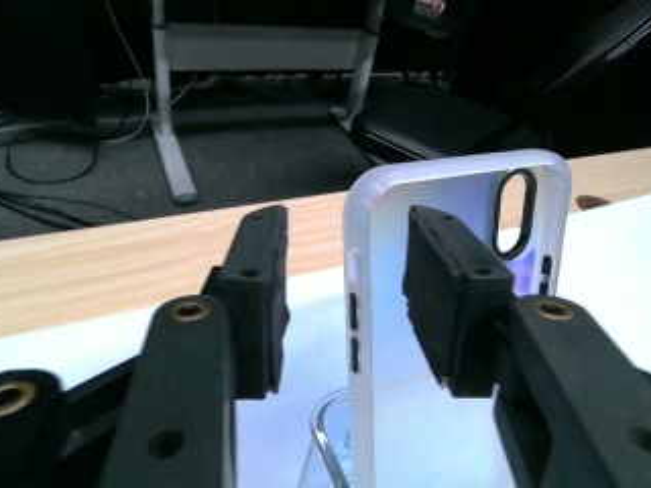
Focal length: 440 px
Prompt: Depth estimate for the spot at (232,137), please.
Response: The spot at (232,137) has a depth from the camera of 5.4 feet.

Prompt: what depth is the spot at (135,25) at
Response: As far as I can tell, the spot at (135,25) is 4.8 feet from the camera.

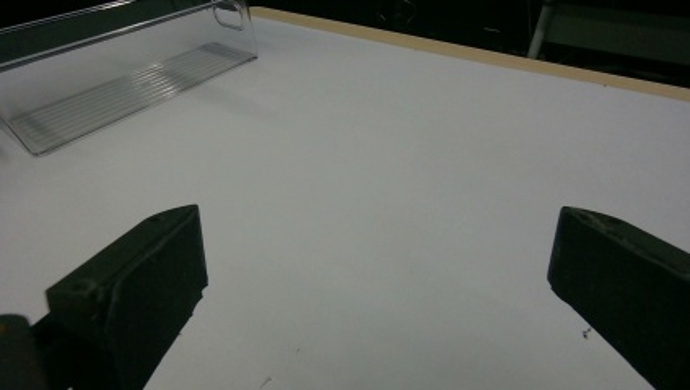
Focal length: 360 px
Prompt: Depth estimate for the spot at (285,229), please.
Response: The spot at (285,229) has a depth from the camera of 0.7 feet.

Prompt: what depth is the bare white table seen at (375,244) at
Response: As far as I can tell, the bare white table seen at (375,244) is 0.7 feet from the camera.

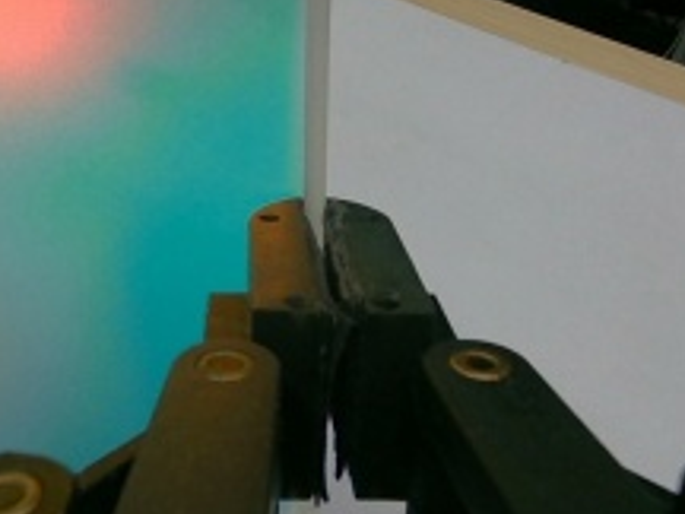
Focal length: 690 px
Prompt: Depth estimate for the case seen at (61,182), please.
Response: The case seen at (61,182) has a depth from the camera of 0.4 feet.

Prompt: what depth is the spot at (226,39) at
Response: As far as I can tell, the spot at (226,39) is 0.5 feet from the camera.

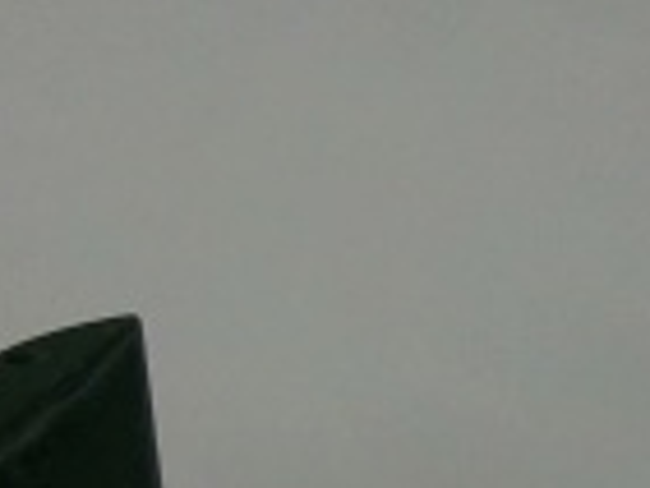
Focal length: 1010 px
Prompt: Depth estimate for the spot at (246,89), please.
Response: The spot at (246,89) has a depth from the camera of 0.9 feet.

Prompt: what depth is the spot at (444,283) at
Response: As far as I can tell, the spot at (444,283) is 0.7 feet from the camera.

